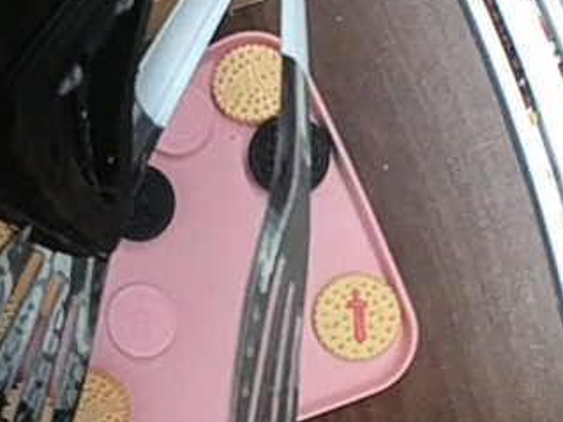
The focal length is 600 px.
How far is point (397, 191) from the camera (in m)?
0.325
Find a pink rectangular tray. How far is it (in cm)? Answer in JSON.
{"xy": [196, 263], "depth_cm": 35.1}
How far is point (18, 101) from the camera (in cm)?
6.6
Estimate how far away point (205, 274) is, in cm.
35.0
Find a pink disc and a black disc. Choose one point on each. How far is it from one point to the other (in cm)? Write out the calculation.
Pink disc: at (142, 315), depth ≈ 35.7 cm
Black disc: at (152, 205), depth ≈ 35.1 cm
Gap in the image plane ≈ 6.6 cm
Depth gap = 35.7 − 35.1 = 0.6 cm
Total distance = √(gap in the image plane² + depth gap²) = √(6.6² + 0.6²) = 6.6 cm
